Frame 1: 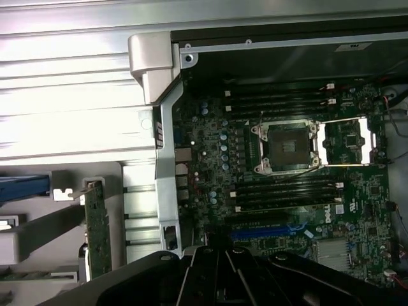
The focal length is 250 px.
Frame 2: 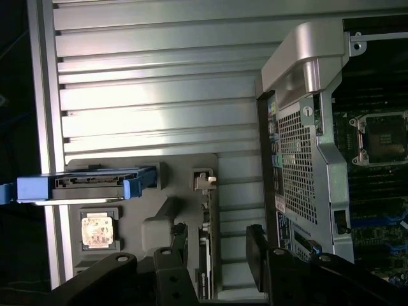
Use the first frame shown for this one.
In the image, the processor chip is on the right.
